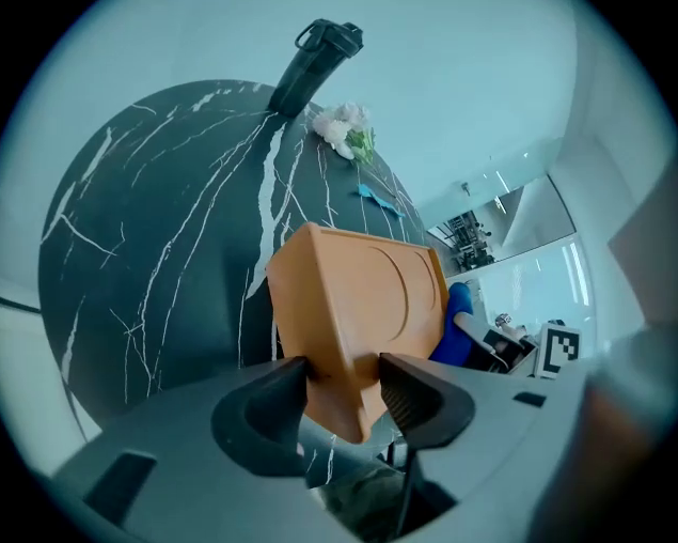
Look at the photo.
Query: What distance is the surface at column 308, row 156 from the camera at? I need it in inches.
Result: Roughly 9.5 inches.
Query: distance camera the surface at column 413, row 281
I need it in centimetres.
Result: That's 18.0 centimetres.
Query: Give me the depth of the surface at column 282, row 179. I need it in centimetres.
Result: 19.2 centimetres or so.
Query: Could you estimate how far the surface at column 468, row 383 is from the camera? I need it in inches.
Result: 1.7 inches.
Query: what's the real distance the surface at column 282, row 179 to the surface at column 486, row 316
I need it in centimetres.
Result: Just about 245.8 centimetres.
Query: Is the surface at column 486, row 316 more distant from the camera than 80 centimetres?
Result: Yes.
